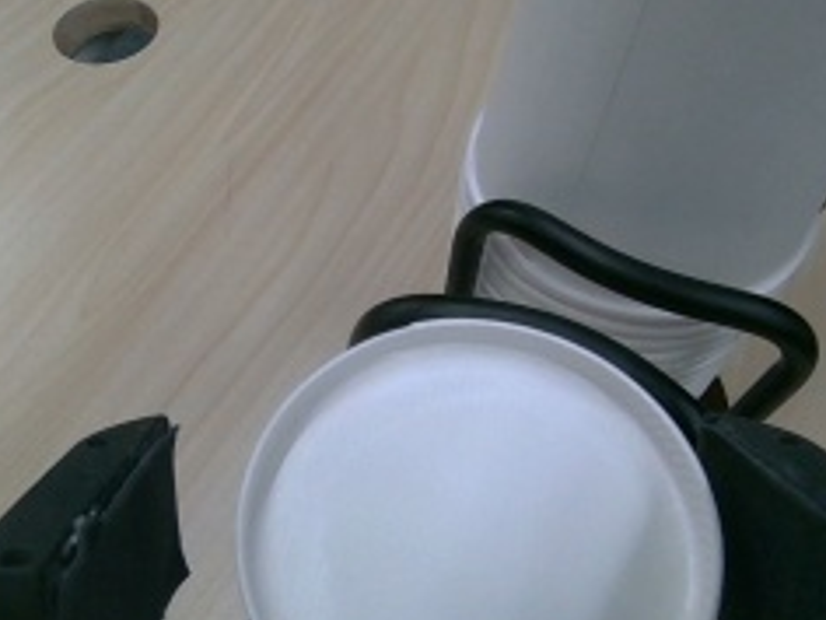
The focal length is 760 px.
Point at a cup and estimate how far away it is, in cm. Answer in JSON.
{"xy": [481, 530], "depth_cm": 8.6}
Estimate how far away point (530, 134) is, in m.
0.135
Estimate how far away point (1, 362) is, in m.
0.273
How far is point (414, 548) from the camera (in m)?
0.086
